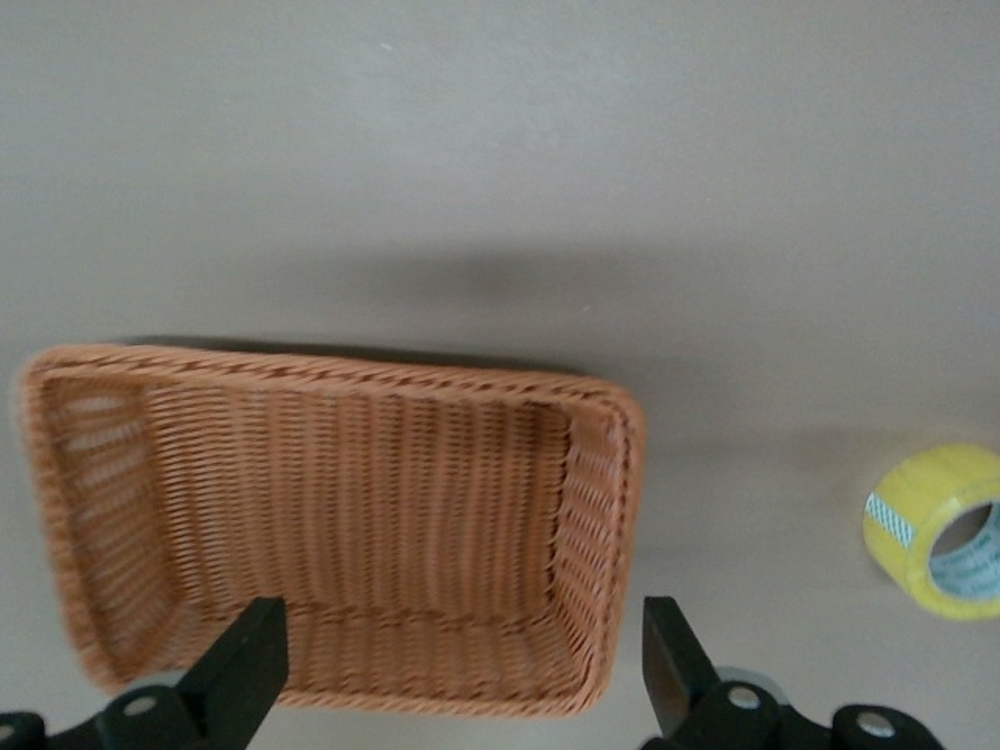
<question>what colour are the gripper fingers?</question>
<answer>black</answer>
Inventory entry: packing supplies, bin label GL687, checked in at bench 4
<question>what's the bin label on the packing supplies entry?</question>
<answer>GL687</answer>
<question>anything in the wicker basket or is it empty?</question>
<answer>The wicker basket is empty.</answer>
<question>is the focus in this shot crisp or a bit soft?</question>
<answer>a bit soft</answer>
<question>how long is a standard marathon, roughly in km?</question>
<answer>A marathon is about 42.2 km long.</answer>
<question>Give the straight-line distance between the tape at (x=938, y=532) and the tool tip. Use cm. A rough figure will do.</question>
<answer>37</answer>
